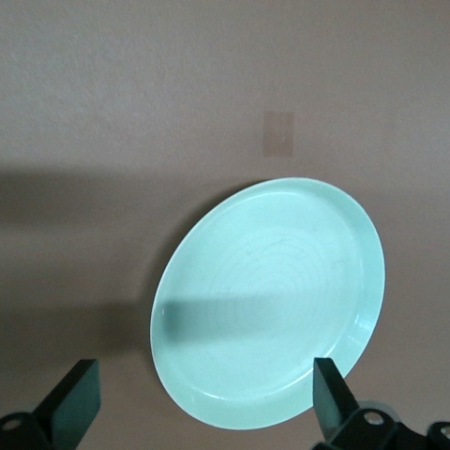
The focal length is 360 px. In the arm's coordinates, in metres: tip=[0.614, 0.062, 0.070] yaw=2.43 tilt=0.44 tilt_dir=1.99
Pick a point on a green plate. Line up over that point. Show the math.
Green plate: at (273, 283)
Spot straight below the gripper: (167, 301)
Offset right in the picture ≈ 0.078 m
Offset up in the picture ≈ -0.005 m, ignoring height (the point only appears above the landing spot because of the viewpoint)
Picture right, in the arm's axes = (cos(yaw), sin(yaw)) = (cos(2.43), sin(2.43)) = (-0.757, 0.653)
Picture up, in the arm's axes = (-sin(yaw), cos(yaw)) = (-0.653, -0.757)
Move = offset right · picture right + offset up · picture up = 0.078 · (-0.757, 0.653) + (-0.005) · (-0.653, -0.757) = (-0.056, 0.055) m
Goal = tip + move = (0.614, 0.062) + (-0.056, 0.055) = (0.558, 0.117) m
Distance to move = √((-0.056)² + 0.055²) = 0.078 m
Lined up before moving (within 0.02 m)? 0.078 ≥ 0.02, so no
